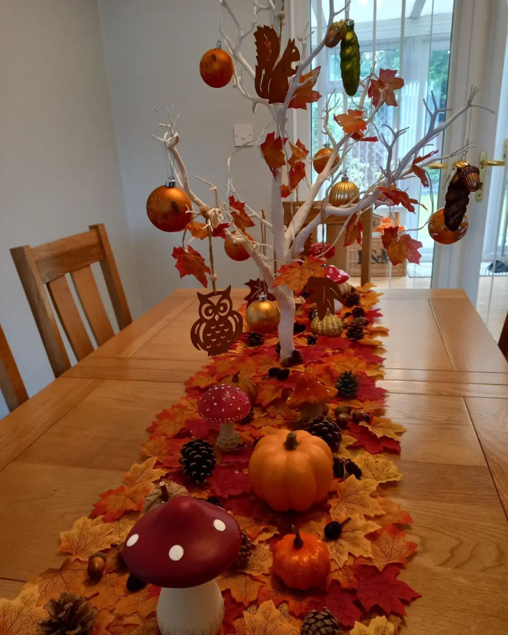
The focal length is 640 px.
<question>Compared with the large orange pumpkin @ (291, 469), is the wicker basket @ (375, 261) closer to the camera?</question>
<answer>no</answer>
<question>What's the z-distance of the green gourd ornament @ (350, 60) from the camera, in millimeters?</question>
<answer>about 880 mm</answer>
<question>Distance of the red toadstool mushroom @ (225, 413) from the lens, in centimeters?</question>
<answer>about 86.9 cm</answer>
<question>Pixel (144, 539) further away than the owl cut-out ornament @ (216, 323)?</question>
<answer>no</answer>
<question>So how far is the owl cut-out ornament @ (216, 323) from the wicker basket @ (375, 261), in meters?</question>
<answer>about 2.270 m</answer>
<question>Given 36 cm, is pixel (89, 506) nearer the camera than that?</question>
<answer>no</answer>
